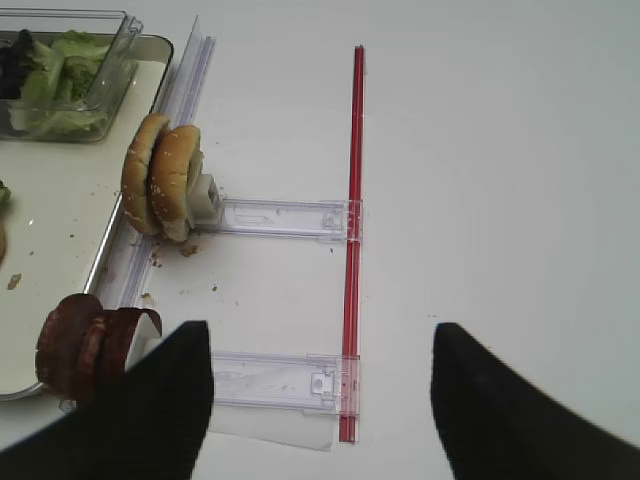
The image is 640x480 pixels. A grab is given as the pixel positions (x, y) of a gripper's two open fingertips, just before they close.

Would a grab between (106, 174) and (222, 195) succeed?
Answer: Yes

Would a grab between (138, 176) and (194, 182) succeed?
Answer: No

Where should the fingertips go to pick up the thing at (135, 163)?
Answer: [[113, 165], [227, 183]]

